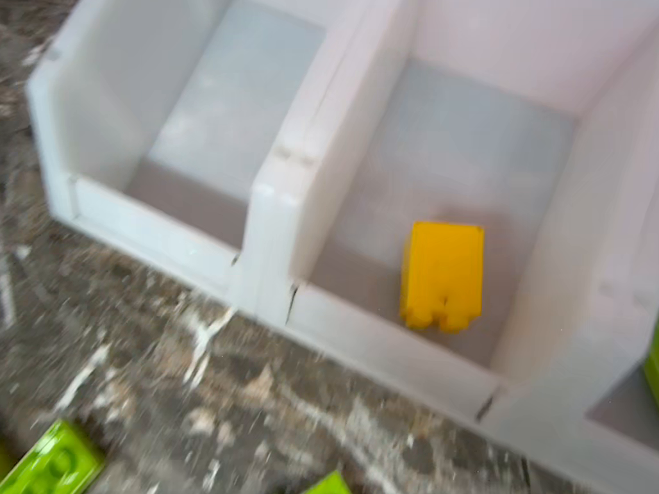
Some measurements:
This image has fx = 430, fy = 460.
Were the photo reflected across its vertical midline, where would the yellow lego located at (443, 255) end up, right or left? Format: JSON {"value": "left"}
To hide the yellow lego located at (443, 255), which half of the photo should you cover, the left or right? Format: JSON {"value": "right"}
